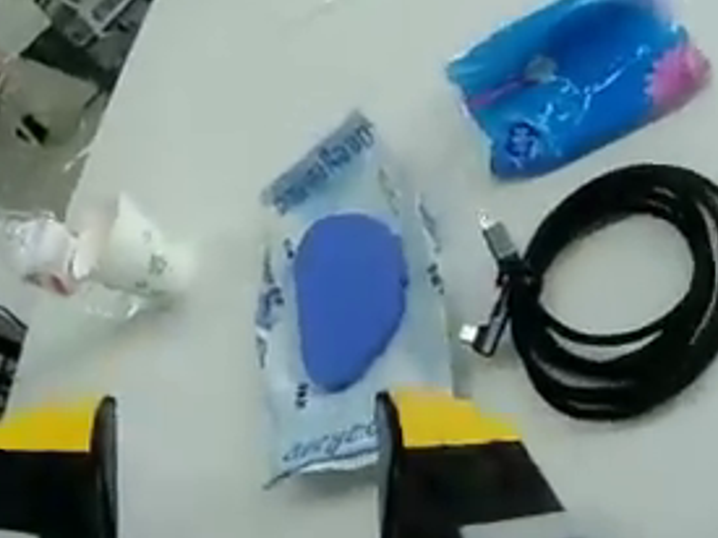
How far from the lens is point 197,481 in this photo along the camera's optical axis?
1.078ft

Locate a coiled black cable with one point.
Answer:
(612, 291)

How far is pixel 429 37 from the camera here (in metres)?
0.369

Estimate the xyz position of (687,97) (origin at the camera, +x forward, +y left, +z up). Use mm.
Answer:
(223, -162, 71)

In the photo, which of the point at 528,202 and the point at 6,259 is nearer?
the point at 528,202

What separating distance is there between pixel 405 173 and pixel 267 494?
20.2 cm

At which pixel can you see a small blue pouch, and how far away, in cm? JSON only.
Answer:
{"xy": [575, 66], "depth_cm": 25.0}

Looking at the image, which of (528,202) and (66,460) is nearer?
(66,460)

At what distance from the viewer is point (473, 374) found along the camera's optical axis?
249 mm

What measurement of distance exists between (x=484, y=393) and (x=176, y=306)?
282mm

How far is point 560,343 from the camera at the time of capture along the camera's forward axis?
22.0 centimetres

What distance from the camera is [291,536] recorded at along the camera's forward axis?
0.267 meters

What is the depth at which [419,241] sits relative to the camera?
0.295 m

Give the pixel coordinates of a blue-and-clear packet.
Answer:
(335, 317)

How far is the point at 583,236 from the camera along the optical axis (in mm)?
240

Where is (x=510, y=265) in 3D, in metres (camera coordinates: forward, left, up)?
(0.242, -0.068, 0.000)

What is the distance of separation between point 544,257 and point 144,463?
1.001ft

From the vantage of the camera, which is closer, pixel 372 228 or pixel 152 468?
pixel 372 228

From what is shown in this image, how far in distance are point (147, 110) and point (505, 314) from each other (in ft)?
2.061

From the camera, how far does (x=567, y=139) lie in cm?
25.4
